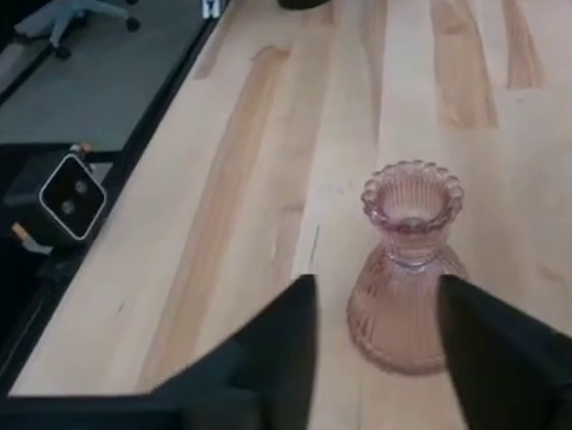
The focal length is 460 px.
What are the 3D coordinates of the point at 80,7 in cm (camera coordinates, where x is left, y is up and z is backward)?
(114.8, 116.8, -279.5)

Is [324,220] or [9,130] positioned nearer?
[324,220]

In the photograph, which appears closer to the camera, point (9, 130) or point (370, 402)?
point (370, 402)

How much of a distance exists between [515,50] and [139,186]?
328 millimetres

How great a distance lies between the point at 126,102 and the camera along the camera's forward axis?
2.157m

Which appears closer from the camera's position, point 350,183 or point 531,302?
point 531,302

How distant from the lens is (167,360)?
253 mm

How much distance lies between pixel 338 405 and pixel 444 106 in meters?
0.240

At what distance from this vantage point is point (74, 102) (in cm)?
225.0

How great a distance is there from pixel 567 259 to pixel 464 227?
0.058m

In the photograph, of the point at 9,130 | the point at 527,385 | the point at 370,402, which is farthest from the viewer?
the point at 9,130

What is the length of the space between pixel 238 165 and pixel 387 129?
0.114 metres

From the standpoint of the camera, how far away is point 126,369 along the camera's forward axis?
0.837 ft

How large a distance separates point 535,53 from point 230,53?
285 mm

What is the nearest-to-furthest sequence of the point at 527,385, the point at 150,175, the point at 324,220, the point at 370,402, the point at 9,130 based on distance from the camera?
the point at 527,385 < the point at 370,402 < the point at 324,220 < the point at 150,175 < the point at 9,130

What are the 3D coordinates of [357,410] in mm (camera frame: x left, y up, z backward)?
(-33, -90, -211)

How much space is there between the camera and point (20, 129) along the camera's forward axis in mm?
2181

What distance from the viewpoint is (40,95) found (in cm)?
237.2

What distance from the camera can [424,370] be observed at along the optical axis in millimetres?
215

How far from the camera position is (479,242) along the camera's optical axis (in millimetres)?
258

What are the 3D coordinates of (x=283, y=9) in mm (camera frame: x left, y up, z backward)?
(2, 228, -523)

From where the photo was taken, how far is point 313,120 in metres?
0.371

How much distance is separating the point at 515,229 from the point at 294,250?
0.433ft
